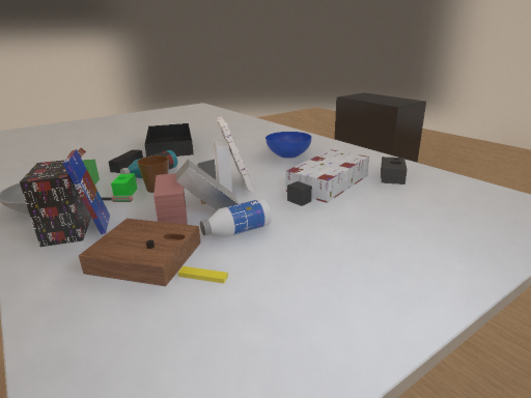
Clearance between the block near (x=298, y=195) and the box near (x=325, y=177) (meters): 0.009
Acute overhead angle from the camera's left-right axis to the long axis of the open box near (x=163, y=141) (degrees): 77
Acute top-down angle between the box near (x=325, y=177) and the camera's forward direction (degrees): 40
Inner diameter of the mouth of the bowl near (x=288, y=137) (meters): 0.147
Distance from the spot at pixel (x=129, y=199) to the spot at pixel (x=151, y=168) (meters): 0.095
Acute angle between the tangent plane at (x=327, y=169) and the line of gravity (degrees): 90
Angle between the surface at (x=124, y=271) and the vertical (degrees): 0
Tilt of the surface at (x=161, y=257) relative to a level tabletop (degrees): 1
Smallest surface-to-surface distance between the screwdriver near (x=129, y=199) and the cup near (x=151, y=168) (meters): 0.055
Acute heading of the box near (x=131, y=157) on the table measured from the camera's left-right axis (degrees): 75
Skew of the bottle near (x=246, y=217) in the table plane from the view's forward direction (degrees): 62
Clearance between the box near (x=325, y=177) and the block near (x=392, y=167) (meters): 0.035
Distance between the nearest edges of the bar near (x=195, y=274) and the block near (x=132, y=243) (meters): 0.008
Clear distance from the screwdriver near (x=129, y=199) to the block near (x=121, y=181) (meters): 0.008
